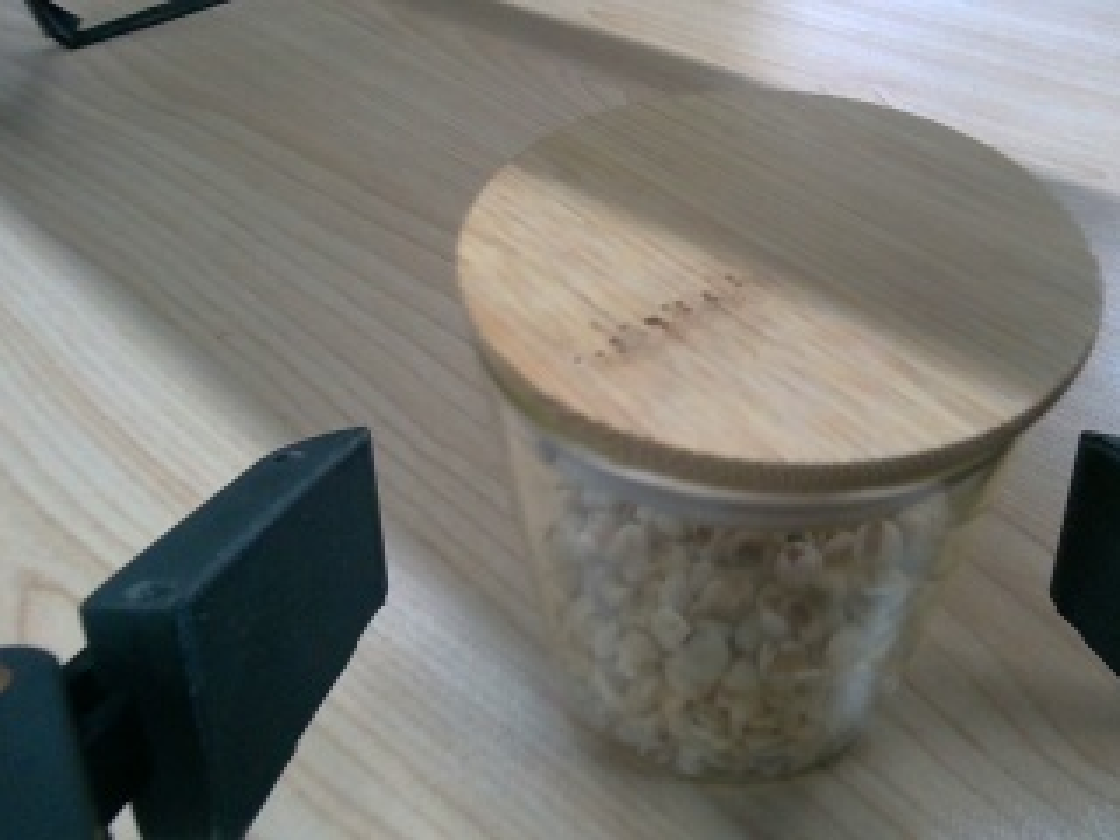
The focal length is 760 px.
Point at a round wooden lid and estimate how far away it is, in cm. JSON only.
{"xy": [782, 285], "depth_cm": 7.6}
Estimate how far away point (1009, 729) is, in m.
0.128
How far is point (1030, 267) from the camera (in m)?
0.077
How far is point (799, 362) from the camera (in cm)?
6.8
